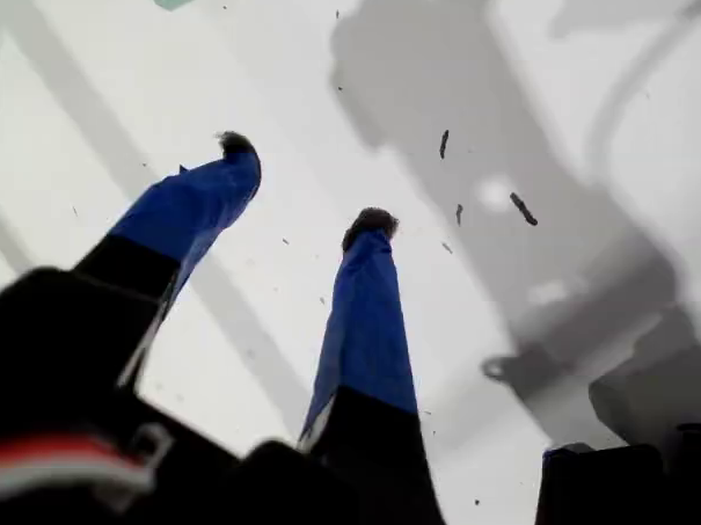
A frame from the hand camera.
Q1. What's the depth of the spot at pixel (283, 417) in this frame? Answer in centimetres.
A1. In camera coordinates, the spot at pixel (283, 417) has a depth of 35 cm.

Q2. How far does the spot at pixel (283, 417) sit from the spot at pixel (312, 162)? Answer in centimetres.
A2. The direct distance between the spot at pixel (312, 162) and the spot at pixel (283, 417) works out to 18 cm.

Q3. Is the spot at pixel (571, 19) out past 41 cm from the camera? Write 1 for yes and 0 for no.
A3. 0

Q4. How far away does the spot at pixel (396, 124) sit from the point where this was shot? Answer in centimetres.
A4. The spot at pixel (396, 124) lies at roughly 23 cm from the camera.

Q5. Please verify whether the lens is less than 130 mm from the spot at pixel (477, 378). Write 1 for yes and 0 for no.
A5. 0

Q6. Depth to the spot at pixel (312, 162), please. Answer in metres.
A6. The range from the camera to the spot at pixel (312, 162) is 0.25 m.

